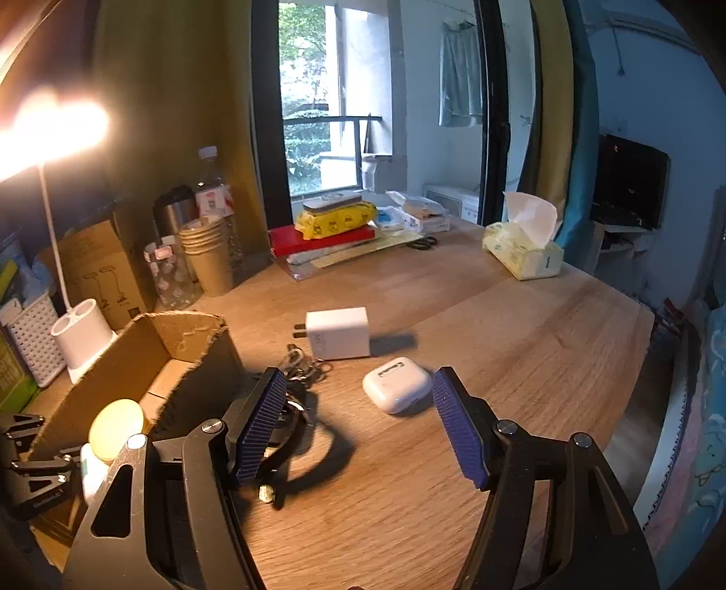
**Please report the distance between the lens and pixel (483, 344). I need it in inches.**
11 inches

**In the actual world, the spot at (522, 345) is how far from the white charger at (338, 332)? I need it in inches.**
8 inches

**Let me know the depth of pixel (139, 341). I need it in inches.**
9 inches

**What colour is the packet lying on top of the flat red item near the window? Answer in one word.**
Yellow

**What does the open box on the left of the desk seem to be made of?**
Brown corrugated cardboard

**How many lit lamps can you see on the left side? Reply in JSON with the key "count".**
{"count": 1}

